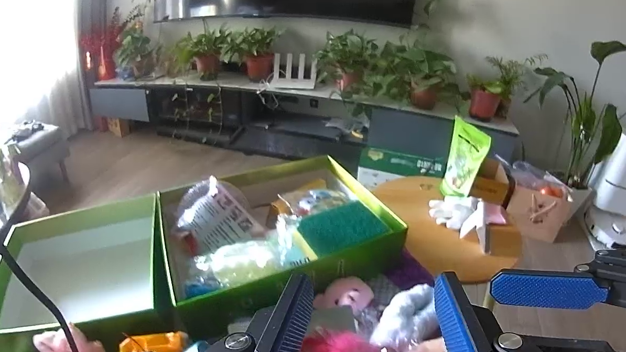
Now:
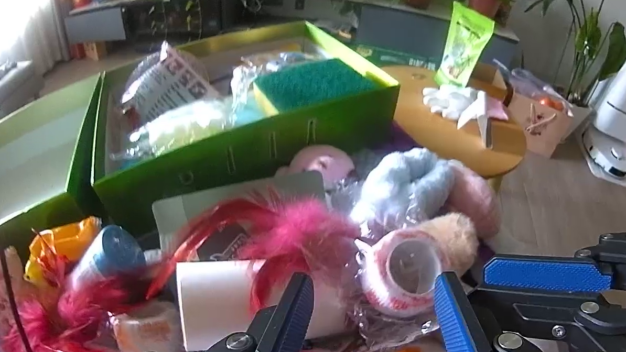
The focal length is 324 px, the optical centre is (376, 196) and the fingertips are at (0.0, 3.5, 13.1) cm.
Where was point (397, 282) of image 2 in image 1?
out of view
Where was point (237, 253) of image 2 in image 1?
out of view
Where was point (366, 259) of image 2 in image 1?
out of view
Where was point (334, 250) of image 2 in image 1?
out of view
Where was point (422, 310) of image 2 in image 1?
out of view
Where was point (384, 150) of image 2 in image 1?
[396, 277]
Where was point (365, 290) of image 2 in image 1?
out of view
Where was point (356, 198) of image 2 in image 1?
[375, 324]
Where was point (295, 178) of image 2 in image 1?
[334, 313]
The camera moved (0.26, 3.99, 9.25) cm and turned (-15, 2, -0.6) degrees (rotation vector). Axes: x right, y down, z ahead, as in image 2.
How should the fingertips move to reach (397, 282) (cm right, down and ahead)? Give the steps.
Match in image 1: out of view, so can't triangulate
Depth ≈ 13.9 cm
Right of the camera = (x - centre x) × depth / focal length = (397 - 376) × 13.9 / 324 = 0.9 cm
Down from the camera = (y - centre y) × depth / focal length = (282 - 196) × 13.9 / 324 = 3.7 cm
From the fingertips = (right, down, depth) - fingertips = (0.9, 3.7, 13.9) - (0.0, 3.5, 13.1) = (0.9, 0.2, 0.8) cm
If I closed now, would that point be between the fingertips? maybe
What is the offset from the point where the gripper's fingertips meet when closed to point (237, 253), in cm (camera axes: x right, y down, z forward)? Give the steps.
Match in image 1: out of view, so can't triangulate
Depth ≈ 14.5 cm
Right of the camera ≈ -6.7 cm
Down from the camera ≈ 2.8 cm
From the fingertips = (right, down, depth) - fingertips = (-6.7, 2.8, 14.5) - (0.0, 3.5, 13.1) = (-6.7, -0.7, 1.4) cm
If I closed now, would that point be between the fingertips? no
